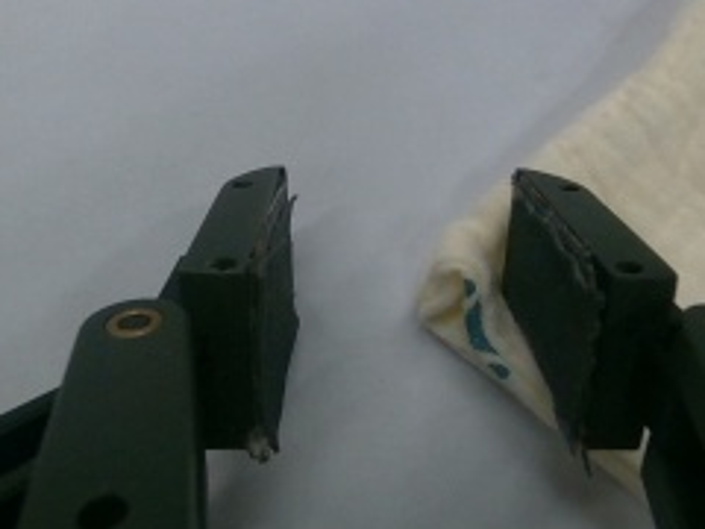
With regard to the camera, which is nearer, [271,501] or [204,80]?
[271,501]

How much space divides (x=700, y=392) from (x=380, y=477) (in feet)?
0.163

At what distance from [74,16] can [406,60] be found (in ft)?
0.238

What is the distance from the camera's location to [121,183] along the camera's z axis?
0.117 m

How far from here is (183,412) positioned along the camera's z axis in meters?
0.061

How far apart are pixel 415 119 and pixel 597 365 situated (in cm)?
7.0

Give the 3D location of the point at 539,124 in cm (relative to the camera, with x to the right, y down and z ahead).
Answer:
(3.8, -2.8, 12.8)

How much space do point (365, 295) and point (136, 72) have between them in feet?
0.222

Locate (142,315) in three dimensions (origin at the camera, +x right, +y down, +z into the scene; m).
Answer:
(-0.025, 0.006, 0.075)

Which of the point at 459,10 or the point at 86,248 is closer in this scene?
the point at 86,248

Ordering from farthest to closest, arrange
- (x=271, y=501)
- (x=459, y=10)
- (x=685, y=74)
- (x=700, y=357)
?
(x=459, y=10)
(x=685, y=74)
(x=271, y=501)
(x=700, y=357)

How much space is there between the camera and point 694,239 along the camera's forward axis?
0.337 ft

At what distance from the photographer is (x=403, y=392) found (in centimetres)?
10.3

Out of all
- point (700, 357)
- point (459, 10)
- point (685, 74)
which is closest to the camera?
point (700, 357)

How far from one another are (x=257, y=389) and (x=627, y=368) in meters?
0.043

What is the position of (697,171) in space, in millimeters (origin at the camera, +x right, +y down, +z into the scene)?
(59, -16, 108)

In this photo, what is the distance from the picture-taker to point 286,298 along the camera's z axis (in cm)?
9.7

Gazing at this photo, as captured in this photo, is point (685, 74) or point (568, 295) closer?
point (568, 295)

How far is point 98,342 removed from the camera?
0.231 ft

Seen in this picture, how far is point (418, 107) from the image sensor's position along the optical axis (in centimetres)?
12.8

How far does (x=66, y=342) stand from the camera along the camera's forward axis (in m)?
0.103

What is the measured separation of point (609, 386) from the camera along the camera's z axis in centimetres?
7.3

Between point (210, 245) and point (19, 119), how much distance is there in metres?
0.068
